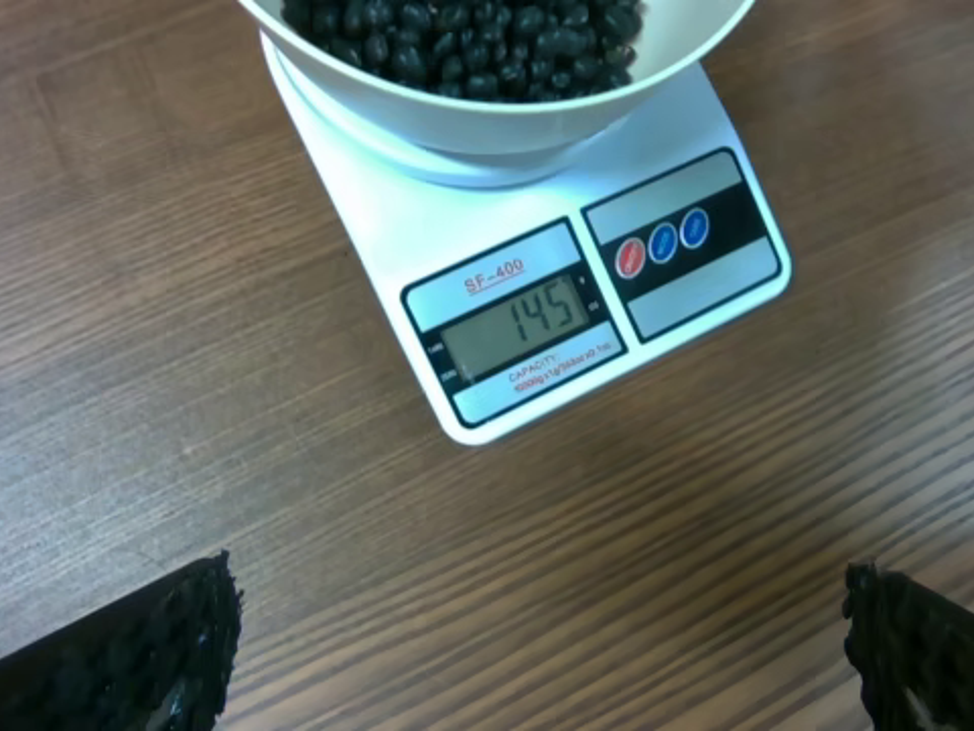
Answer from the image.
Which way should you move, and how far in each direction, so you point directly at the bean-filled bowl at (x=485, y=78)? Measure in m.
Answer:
In its own frame, the gripper should go toward the bean-filled bowl at (x=485, y=78) by 0.022 m left and 0.063 m up.
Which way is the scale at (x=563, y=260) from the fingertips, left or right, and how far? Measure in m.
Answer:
Taken left-right from the claw, the scale at (x=563, y=260) is located 0.002 m right.
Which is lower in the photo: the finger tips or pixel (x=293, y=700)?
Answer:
Pixel (x=293, y=700) is lower in the photo.
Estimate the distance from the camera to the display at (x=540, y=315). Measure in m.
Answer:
The display at (x=540, y=315) sits 0.241 m from the camera.
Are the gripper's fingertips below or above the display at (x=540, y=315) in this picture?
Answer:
In the picture, the gripper's fingertips are below the display at (x=540, y=315).
